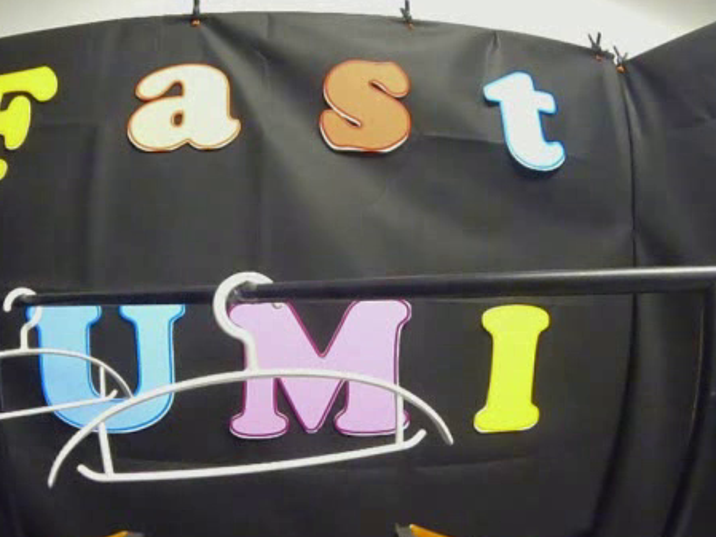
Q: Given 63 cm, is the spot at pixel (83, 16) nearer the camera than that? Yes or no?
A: No
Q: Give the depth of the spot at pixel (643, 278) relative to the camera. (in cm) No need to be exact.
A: I'd say 31 cm.
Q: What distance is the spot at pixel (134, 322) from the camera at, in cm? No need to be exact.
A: The spot at pixel (134, 322) sits about 89 cm away.
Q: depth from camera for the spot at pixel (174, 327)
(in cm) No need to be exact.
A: Around 92 cm.
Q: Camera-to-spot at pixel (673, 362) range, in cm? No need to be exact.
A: About 104 cm.
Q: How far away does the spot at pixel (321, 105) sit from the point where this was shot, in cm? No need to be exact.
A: Looks like 106 cm.
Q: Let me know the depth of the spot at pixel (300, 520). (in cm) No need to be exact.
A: 94 cm or so.
